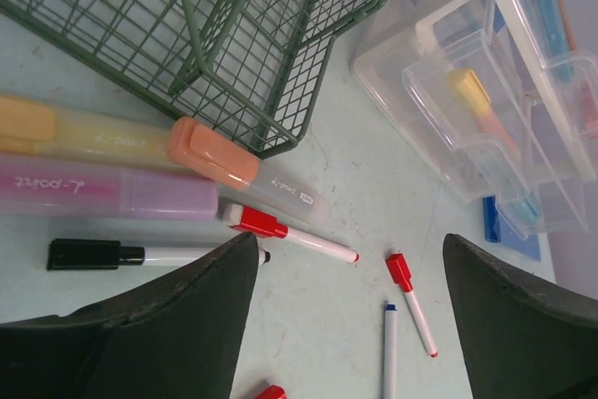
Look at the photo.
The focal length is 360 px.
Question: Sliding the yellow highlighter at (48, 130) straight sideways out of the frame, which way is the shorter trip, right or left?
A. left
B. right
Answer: A. left

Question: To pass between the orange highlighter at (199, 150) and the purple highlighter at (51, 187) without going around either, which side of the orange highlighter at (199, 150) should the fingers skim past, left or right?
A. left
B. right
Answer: A. left

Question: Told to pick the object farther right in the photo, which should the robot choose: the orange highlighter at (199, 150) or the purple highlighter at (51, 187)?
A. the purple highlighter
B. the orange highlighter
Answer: B. the orange highlighter

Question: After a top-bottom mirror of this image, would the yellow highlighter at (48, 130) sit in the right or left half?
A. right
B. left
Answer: B. left

